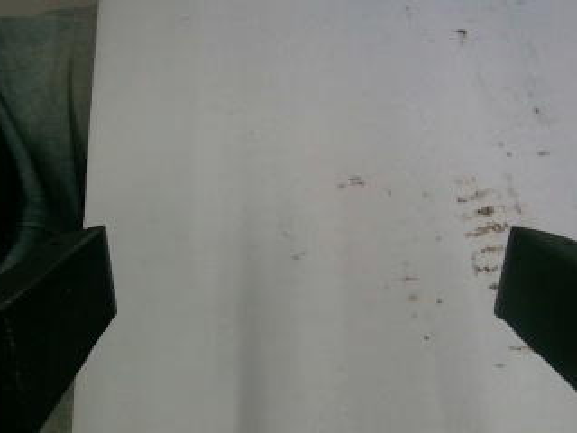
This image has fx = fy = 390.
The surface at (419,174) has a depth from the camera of 0.244 metres.
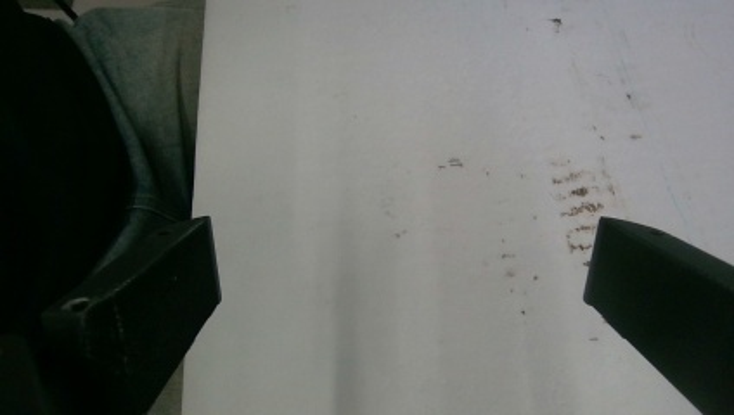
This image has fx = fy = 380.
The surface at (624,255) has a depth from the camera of 0.084 metres.
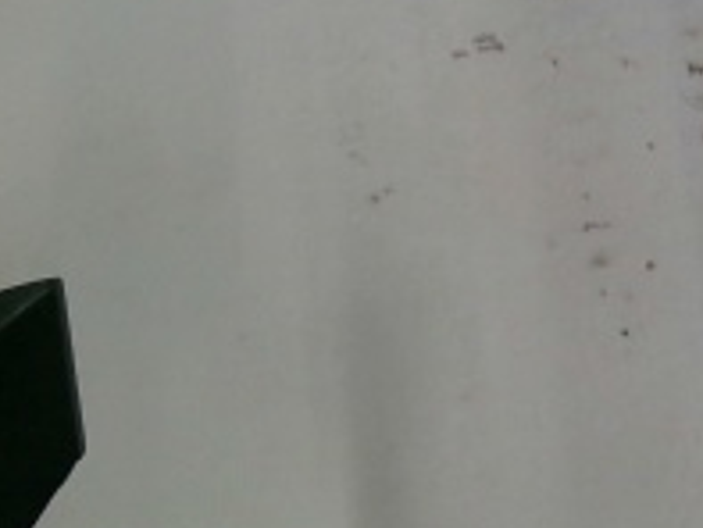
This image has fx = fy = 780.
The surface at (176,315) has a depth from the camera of 0.226 metres.
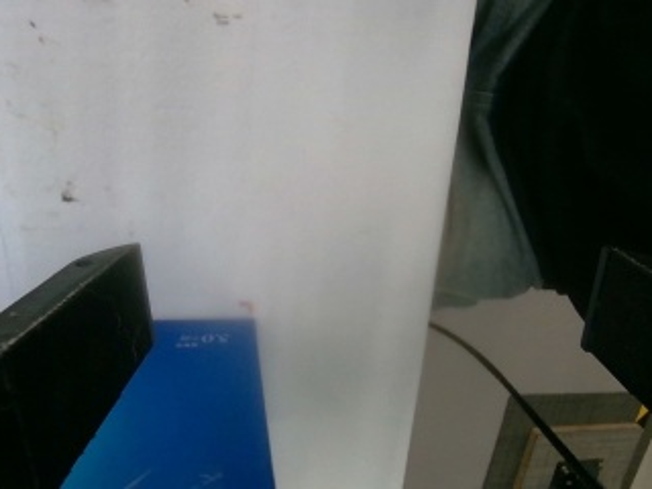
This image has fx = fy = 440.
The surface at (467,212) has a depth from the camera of 0.431 metres.
